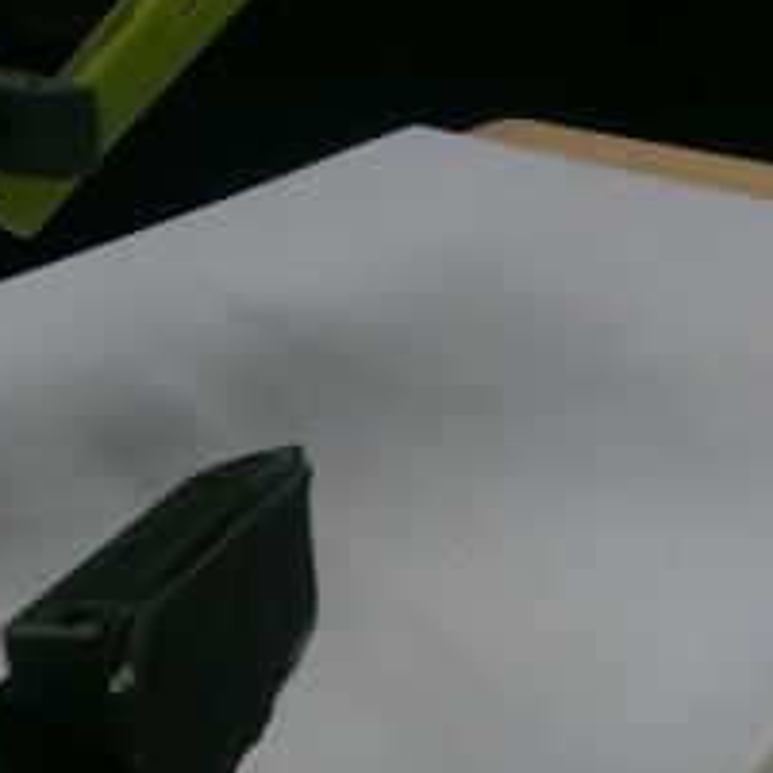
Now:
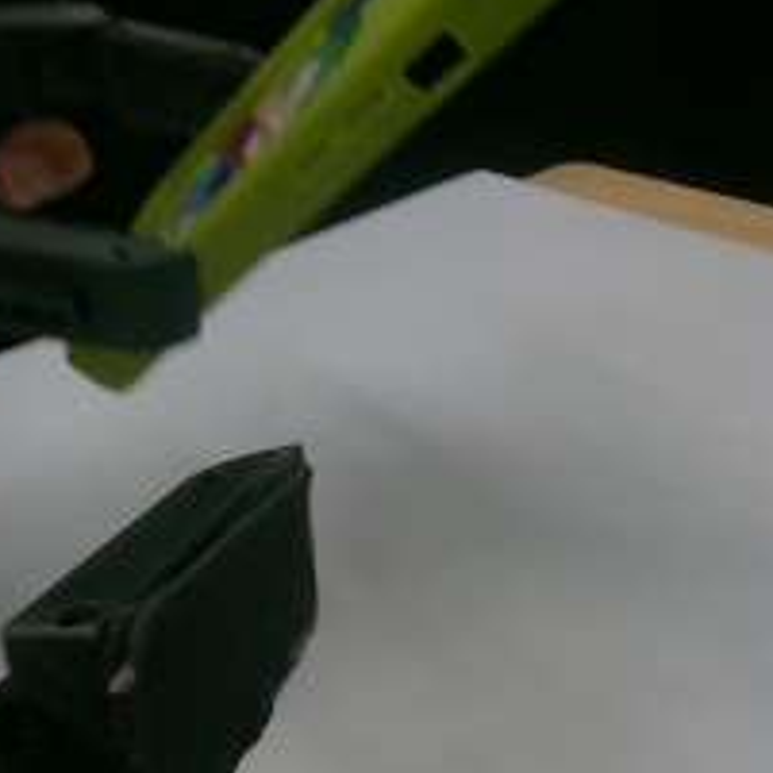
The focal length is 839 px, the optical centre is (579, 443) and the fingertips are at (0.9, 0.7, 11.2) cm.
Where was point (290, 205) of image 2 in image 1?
[171, 49]
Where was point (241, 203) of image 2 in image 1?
[130, 43]
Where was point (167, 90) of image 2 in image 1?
out of view
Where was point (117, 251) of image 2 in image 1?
[29, 84]
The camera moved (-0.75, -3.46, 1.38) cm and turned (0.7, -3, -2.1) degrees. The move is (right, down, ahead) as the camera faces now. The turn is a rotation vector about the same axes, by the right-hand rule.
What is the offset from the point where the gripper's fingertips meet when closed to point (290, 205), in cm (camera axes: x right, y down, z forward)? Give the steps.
Match in image 1: (171, 49)
Lens distortion: small
Corrected for the turn = (171, 49) rotated by (-0.7, 3, 2.1) degrees = (240, 57)
Disparity in y = 57 - 205 = -148 px
Pixels from centre = 57 - 443 = -386 px
Depth = (focal length × move down - pixels from centre × move ahead) / disparity = (839 × (-3.46) - (-386) × 1.38) / (-148) = (-2902.94 - (-532.68)) / (-148) = -2370.26 / (-148) = 16.0 cm
Right of the camera = (x - centre x) × depth / focal length = (290 - 579) × 16.0 / 839 = -5.5 cm
Down from the camera = (y - centre y) × depth / focal length = (205 - 443) × 16.0 / 839 = -4.5 cm
From the fingertips = (right, down, depth) - fingertips = (-5.5, -4.5, 16.0) - (0.9, 0.7, 11.2) = (-6.4, -5.2, 4.8) cm
Between the fingers? no
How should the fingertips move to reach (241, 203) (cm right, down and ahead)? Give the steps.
Match in image 1: (130, 43)
Lens distortion: small
Corrected for the turn = (130, 43) rotated by (-0.7, 3, 2.1) degrees = (202, 51)
Disparity in y = 51 - 203 = -152 px
Pixels from centre = 51 - 443 = -392 px
Depth = (focal length × move down - pixels from centre × move ahead) / disparity = (839 × (-3.46) - (-392) × 1.38) / (-152) = (-2902.94 - (-540.96)) / (-152) = -2361.98 / (-152) = 15.5 cm
Right of the camera = (x - centre x) × depth / focal length = (241 - 579) × 15.5 / 839 = -6.2 cm
Down from the camera = (y - centre y) × depth / focal length = (203 - 443) × 15.5 / 839 = -4.4 cm
From the fingertips = (right, down, depth) - fingertips = (-6.2, -4.4, 15.5) - (0.9, 0.7, 11.2) = (-7.1, -5.1, 4.3) cm
Between the fingers? no
